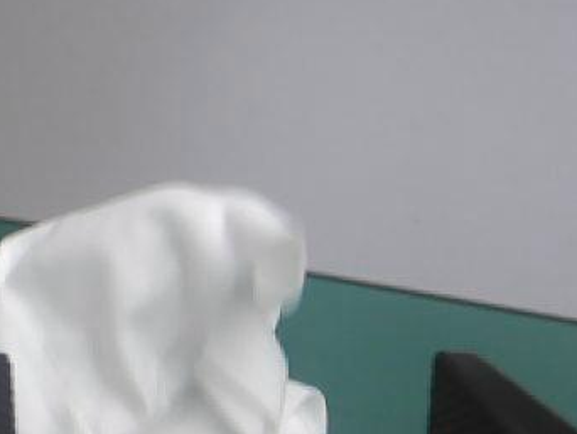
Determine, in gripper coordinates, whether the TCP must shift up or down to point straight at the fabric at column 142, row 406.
Down
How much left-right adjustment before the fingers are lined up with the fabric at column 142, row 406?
Left 2.2 centimeters
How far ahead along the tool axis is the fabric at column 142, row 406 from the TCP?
12.1 centimeters
